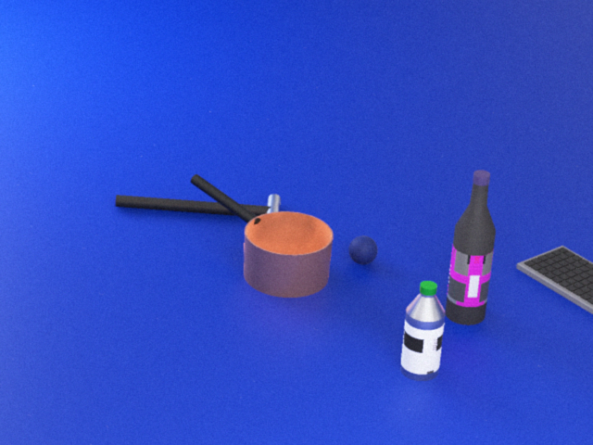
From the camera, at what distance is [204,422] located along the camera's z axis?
130.25 inches

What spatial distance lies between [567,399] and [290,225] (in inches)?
26.80

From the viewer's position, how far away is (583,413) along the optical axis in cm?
340.2

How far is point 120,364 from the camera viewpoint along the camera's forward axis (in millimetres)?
3447

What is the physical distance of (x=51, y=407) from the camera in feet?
10.891

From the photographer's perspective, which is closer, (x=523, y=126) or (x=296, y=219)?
(x=296, y=219)

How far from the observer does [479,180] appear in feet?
11.525

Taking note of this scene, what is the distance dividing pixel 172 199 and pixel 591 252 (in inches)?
33.64

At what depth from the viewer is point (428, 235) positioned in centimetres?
393.0

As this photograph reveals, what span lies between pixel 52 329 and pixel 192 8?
1.541 metres

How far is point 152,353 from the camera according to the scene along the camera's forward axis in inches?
137.21

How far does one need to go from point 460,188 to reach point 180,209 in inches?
24.15

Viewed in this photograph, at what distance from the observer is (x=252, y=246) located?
3666 millimetres

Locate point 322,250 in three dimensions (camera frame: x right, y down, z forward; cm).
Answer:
(5.0, 5.3, 366.4)

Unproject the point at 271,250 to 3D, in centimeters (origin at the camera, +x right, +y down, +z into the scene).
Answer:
(-5.0, 5.6, 381.2)

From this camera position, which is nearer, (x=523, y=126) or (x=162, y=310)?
(x=162, y=310)

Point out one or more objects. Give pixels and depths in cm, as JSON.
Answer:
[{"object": "bottle", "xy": [472, 258], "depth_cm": 356.5}, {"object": "pot", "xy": [282, 240], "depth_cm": 380.8}]

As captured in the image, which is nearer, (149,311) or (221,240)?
(149,311)
